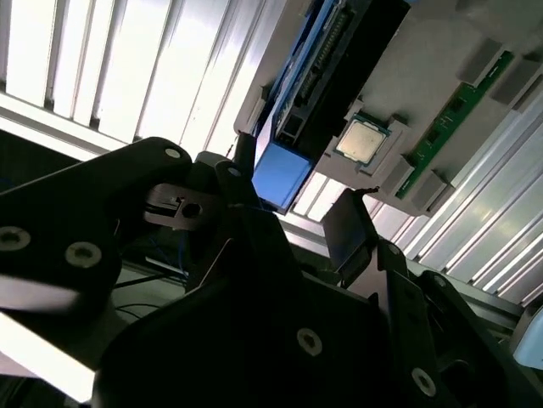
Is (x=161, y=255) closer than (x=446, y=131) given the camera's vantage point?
No

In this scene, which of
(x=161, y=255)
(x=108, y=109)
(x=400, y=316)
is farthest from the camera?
(x=161, y=255)

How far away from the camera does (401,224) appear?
0.35 m

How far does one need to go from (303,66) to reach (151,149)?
0.08 m

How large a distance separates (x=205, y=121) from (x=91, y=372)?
10.37 inches

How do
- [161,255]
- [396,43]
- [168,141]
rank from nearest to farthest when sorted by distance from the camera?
[168,141] < [396,43] < [161,255]

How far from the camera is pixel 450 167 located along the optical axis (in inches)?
12.15

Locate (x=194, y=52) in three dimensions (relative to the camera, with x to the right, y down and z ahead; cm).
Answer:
(-6.1, -12.1, 26.9)

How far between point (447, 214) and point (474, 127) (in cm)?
9.3

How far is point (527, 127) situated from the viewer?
0.967 ft

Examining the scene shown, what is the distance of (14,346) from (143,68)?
10.30 inches

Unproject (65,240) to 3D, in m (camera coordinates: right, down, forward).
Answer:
(-0.039, 0.007, 0.064)

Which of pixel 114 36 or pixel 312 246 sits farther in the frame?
pixel 312 246

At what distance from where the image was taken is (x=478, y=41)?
256 millimetres

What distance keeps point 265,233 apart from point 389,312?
0.120 feet

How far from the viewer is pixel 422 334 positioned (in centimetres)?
8.0

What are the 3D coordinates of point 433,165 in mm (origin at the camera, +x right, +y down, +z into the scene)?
(149, -34, 307)

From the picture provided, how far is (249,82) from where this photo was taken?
28.0 cm

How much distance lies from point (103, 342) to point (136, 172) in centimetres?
4.4

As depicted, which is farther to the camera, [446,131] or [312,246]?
[312,246]

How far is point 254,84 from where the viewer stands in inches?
10.89

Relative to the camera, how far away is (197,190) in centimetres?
10.3

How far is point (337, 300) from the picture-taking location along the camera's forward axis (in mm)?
86
